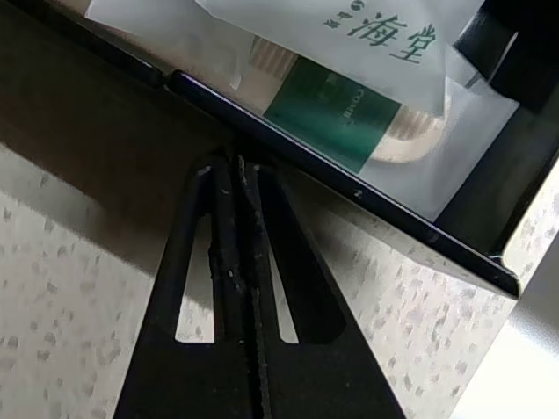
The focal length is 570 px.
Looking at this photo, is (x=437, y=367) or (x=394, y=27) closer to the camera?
(x=394, y=27)

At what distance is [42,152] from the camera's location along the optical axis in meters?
0.153

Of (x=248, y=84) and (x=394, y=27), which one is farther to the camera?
(x=248, y=84)

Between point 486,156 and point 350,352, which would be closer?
point 350,352

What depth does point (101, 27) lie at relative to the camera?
0.380ft

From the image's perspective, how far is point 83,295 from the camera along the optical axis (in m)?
0.159

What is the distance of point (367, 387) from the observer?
0.081 metres

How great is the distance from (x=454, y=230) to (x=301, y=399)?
0.258 feet

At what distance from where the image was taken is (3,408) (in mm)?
155

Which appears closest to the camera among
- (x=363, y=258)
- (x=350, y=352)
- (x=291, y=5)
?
(x=350, y=352)

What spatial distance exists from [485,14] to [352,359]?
114mm

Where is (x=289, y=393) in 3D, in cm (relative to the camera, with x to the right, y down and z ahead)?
(0.1, 2.5, 7.9)

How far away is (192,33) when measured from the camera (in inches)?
4.81

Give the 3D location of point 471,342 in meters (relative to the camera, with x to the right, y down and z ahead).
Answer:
(0.059, 0.042, 0.194)

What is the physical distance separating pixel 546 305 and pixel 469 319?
0.615 ft

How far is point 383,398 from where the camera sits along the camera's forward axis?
0.262ft

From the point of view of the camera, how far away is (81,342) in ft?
0.523

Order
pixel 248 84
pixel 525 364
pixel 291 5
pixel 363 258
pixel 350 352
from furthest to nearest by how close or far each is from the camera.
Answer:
pixel 525 364 > pixel 363 258 > pixel 248 84 > pixel 291 5 > pixel 350 352

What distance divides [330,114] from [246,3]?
0.040m

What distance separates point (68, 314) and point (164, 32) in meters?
0.086

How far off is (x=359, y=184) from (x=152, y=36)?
5.3cm

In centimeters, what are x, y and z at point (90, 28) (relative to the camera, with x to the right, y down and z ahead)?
(-4.0, -3.8, 11.5)

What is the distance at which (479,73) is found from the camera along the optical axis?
16.2cm
